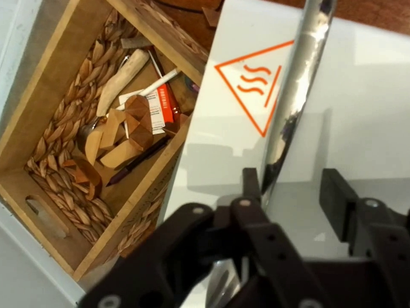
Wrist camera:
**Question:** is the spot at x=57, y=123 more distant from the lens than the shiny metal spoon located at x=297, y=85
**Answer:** yes

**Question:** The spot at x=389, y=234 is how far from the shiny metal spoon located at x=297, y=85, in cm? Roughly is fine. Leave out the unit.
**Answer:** 9

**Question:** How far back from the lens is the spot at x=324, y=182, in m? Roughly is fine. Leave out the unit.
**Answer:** 0.16

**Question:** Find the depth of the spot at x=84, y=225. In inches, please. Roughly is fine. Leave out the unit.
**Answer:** 18

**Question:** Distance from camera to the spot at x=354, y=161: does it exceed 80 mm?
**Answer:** yes

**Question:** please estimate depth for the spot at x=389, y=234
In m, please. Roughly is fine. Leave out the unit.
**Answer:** 0.09

